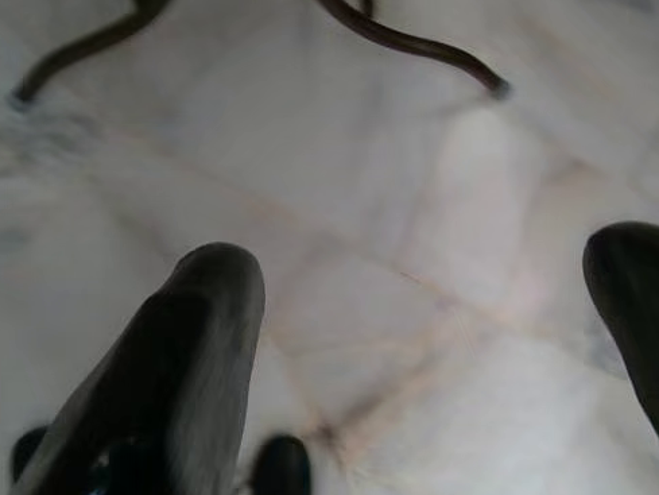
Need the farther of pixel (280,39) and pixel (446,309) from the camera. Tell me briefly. Of the pair pixel (280,39) and pixel (446,309), the one farther out is pixel (280,39).
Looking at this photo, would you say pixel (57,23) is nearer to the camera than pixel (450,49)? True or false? false
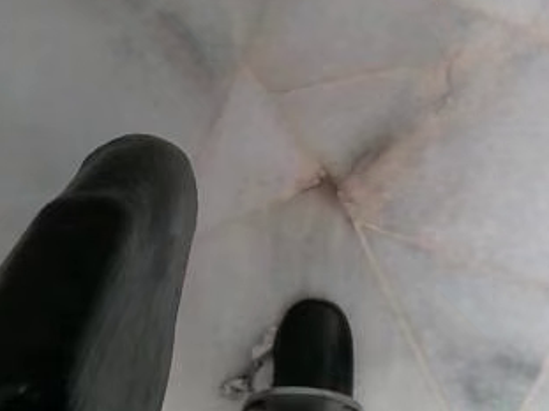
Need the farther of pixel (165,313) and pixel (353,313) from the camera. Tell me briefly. Of the pair pixel (165,313) and pixel (353,313), the one farther out is pixel (353,313).
